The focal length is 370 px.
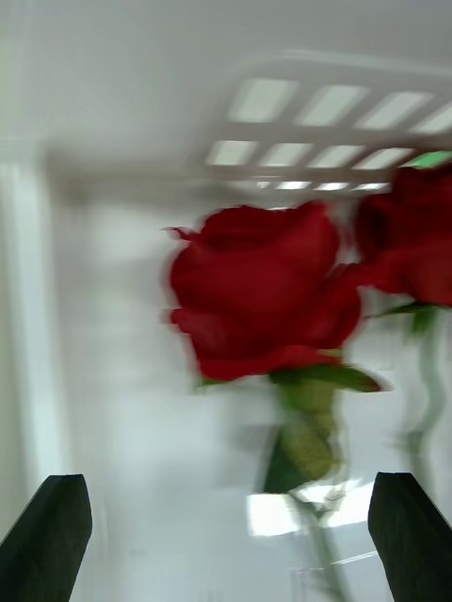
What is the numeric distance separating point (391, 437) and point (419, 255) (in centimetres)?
11.6

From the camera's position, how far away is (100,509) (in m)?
0.174

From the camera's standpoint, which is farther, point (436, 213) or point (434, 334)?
point (434, 334)

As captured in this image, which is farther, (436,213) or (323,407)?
(323,407)

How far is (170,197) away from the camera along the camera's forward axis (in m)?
0.175

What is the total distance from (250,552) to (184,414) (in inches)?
3.39

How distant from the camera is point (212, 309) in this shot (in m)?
0.128

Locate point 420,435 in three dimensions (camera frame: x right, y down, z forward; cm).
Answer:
(11.1, 7.4, 20.4)

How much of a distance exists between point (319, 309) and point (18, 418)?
5.64 inches

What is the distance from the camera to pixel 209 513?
0.616 ft

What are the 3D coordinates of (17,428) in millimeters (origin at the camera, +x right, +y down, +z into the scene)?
(-94, 58, 169)

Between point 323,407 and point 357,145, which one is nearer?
point 357,145

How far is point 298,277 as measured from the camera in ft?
0.402

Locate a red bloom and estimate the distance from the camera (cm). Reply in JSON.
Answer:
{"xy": [259, 293], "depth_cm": 12.3}

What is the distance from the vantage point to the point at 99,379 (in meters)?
0.171

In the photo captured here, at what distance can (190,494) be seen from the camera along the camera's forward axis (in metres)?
0.184

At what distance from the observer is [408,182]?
154mm

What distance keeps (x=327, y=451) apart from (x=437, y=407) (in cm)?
7.8
